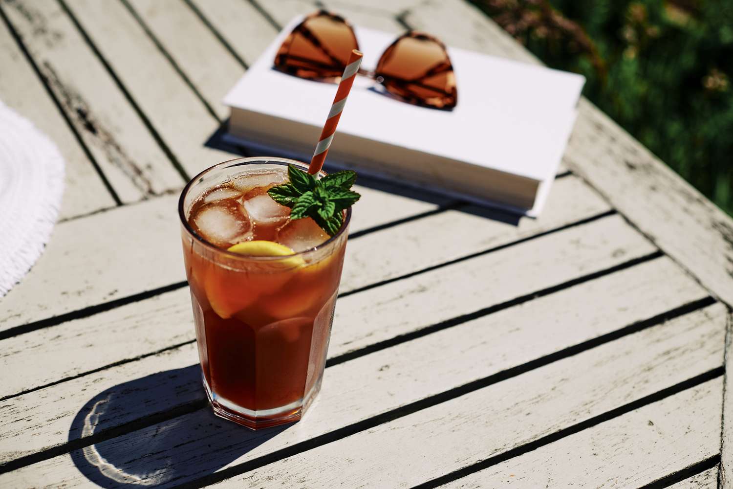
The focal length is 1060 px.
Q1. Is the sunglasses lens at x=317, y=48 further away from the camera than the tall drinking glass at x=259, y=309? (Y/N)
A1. Y

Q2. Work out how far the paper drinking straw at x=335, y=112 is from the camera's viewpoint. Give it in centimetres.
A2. 52.6 cm

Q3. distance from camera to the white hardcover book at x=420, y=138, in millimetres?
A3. 698 mm

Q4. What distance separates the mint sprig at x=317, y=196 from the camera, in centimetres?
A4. 51.6 cm

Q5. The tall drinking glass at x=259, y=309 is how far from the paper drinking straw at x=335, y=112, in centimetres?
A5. 10.5 cm

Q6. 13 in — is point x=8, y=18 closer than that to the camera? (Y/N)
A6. N

